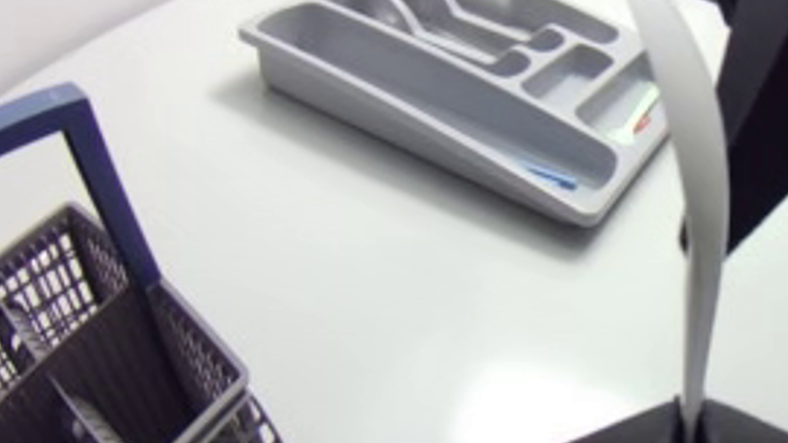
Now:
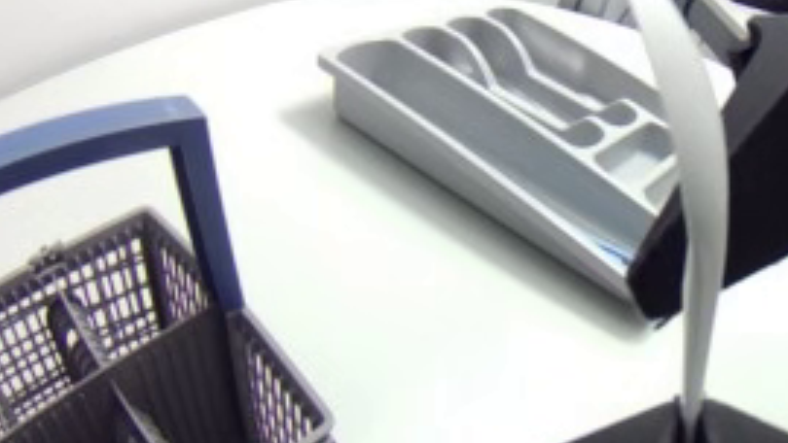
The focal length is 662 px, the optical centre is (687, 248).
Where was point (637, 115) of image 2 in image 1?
[565, 38]
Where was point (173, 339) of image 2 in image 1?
[100, 322]
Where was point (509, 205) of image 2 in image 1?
[438, 144]
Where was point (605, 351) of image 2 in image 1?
[550, 277]
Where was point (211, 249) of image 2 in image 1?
[117, 225]
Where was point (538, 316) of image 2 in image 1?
[477, 250]
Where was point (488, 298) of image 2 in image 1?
[426, 240]
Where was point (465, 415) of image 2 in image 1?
[410, 359]
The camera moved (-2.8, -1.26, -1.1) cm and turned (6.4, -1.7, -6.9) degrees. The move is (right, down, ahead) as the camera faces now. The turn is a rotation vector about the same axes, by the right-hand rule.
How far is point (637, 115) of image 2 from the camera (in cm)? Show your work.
In image 1: (565, 38)
Lens distortion: too large to triangulate
Estimated depth ≈ 62.5 cm
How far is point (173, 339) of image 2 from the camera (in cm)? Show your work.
In image 1: (100, 322)
Lens distortion: too large to triangulate
Estimated depth ≈ 19.2 cm
